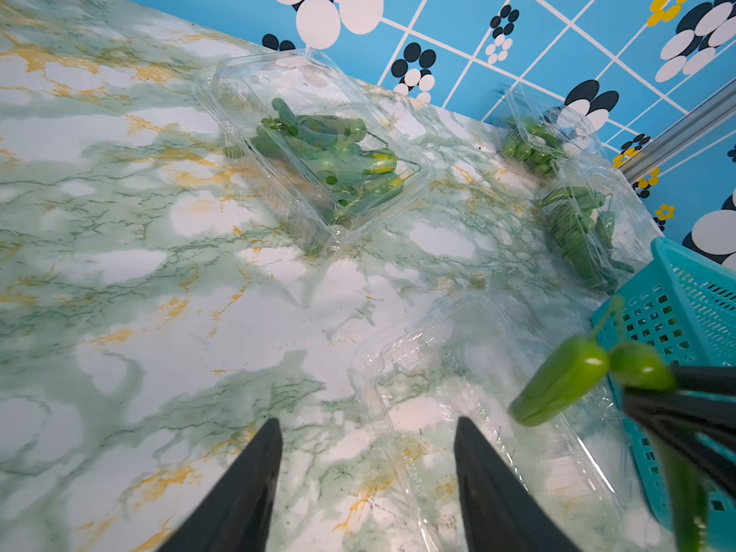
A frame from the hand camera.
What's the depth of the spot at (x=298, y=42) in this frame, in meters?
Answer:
0.395 m
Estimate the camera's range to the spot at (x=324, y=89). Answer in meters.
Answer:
0.384 m
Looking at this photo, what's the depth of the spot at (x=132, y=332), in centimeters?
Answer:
19.3 cm
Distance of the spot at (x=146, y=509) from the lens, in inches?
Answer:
6.4 in
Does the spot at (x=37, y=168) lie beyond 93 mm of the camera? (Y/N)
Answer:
Y
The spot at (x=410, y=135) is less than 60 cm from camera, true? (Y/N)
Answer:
Y
